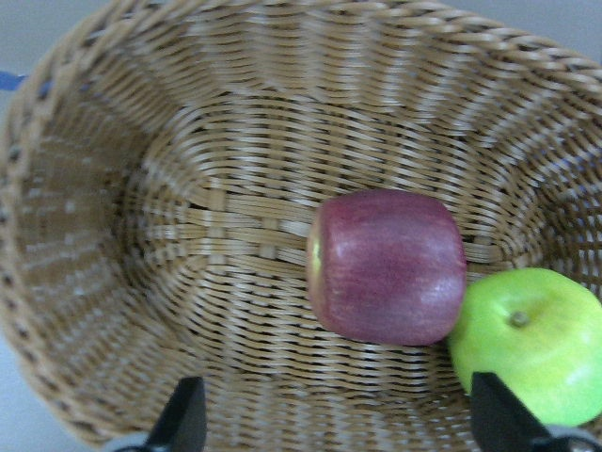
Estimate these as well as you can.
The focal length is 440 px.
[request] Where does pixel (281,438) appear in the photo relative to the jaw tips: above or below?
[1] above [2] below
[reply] [2] below
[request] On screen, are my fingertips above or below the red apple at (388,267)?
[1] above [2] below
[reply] [2] below
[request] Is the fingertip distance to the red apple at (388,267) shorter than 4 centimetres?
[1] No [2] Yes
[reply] [1] No
